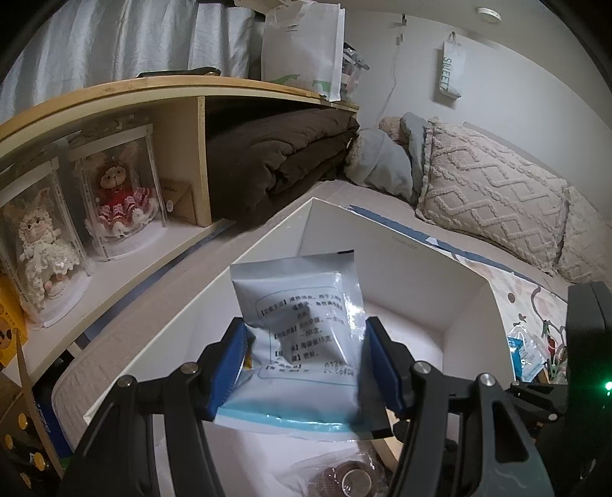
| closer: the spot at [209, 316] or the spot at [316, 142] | the spot at [209, 316] |
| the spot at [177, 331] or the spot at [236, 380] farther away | the spot at [177, 331] |
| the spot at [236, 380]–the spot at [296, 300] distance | 4.4 cm |
